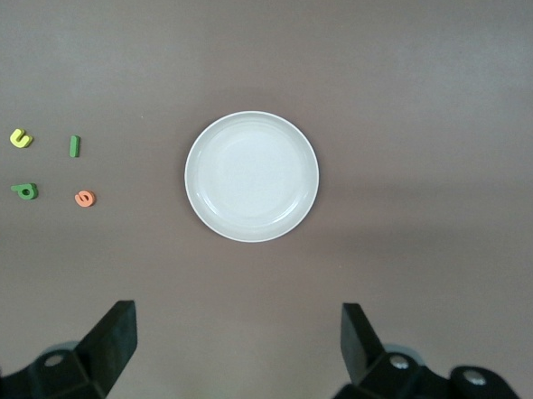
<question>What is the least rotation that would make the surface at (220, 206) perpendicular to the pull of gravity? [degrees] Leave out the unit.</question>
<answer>12</answer>
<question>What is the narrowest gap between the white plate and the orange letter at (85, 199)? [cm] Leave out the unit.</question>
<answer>15</answer>
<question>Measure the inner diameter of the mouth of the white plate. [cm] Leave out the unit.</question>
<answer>19</answer>
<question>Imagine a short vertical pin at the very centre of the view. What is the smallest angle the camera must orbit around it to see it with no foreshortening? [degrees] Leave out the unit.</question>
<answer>75</answer>
